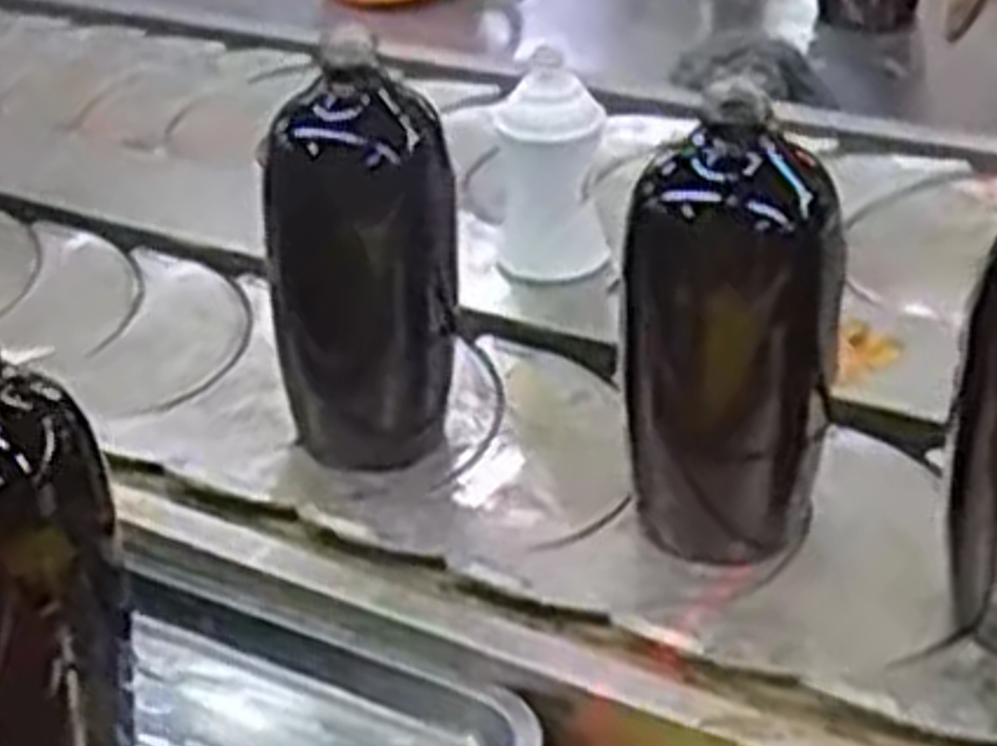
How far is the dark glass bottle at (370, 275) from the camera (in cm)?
76.9
